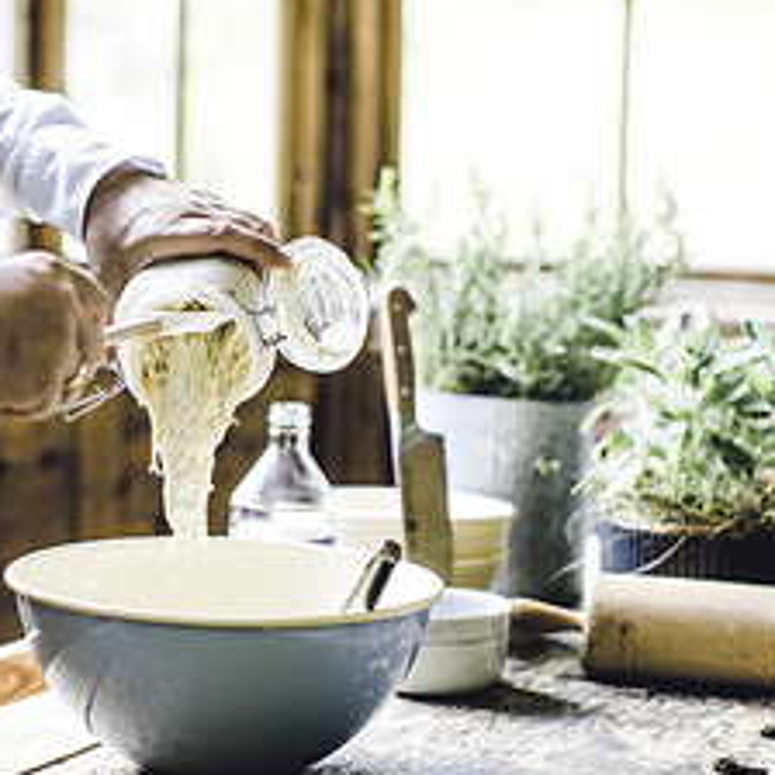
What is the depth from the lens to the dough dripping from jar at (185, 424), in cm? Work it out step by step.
Edges: (142, 337), (202, 538)
Real size across the view ≈ 18.6 cm
Size in the image = √((202 - 142)² + (538 - 337)²) = 210 px
Focal length ≈ 1590 px
Depth = focal length × real size / size in the image = 1590 × 18.6 / 210 = 140.8 cm
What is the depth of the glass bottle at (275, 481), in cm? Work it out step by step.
Edges: (281, 400), (281, 540)
Real size across the view ≈ 15.0 cm
Size in the image = 540 - 400 = 140 px
Depth = focal length × real size / size in the image = 1590 × 15.0 / 140 = 170.4 cm
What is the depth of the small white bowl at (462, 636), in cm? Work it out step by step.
Edges: (398, 693), (510, 601)
Real size across the view ≈ 13.6 cm
Size in the image = √((510 - 398)² + (693 - 601)²) = 145 px
Depth = focal length × real size / size in the image = 1590 × 13.6 / 145 = 149.1 cm
